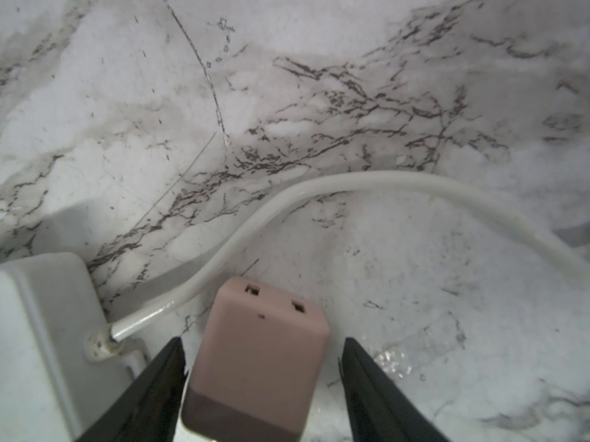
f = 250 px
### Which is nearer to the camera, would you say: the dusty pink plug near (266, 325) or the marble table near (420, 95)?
dusty pink plug

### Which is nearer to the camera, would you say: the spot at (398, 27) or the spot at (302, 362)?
spot at (302, 362)

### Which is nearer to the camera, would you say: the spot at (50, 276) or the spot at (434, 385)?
spot at (50, 276)

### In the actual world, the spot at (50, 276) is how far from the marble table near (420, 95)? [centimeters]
16.5

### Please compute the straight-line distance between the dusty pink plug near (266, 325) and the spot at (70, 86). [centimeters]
13.5

